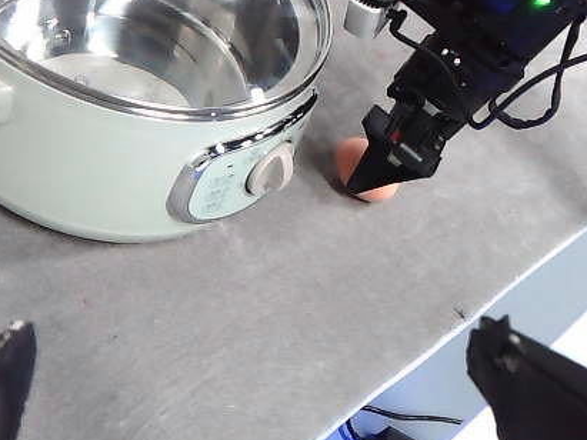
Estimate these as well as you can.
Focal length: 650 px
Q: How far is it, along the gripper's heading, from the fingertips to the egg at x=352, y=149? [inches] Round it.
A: 15 inches
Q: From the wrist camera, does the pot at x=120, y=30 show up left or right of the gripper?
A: left
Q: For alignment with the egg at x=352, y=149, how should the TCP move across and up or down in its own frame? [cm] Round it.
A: right: 8 centimetres, then down: 6 centimetres
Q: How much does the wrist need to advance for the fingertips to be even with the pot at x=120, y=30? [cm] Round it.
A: 40 centimetres
